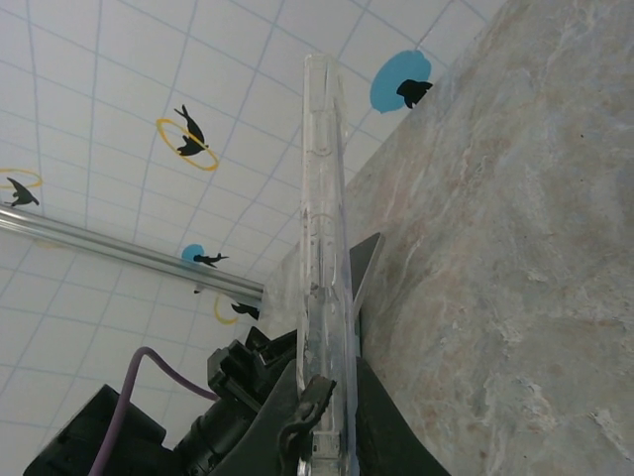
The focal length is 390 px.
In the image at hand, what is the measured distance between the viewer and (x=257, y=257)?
2.645 ft

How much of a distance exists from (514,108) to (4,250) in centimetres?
83.8

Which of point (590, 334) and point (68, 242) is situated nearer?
point (590, 334)

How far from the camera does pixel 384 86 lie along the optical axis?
0.483m

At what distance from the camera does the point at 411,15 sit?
41.4cm

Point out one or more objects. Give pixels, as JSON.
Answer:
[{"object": "clear phone case", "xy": [323, 187]}]

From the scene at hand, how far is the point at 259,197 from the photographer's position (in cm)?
66.0

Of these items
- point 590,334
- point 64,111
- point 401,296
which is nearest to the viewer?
point 590,334

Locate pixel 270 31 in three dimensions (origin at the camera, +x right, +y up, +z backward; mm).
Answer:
(-57, 235, -438)

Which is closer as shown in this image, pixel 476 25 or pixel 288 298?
pixel 476 25

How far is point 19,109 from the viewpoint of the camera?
54.3 centimetres

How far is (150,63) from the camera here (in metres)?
0.478

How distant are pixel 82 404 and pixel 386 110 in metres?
0.670

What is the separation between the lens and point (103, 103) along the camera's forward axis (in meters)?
0.528

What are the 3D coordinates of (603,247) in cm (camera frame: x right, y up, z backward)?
(15.7, -0.5, -21.3)

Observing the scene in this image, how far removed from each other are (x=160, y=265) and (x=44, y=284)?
203 mm

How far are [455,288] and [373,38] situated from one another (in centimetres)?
29.9

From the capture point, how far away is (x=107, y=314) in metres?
0.728
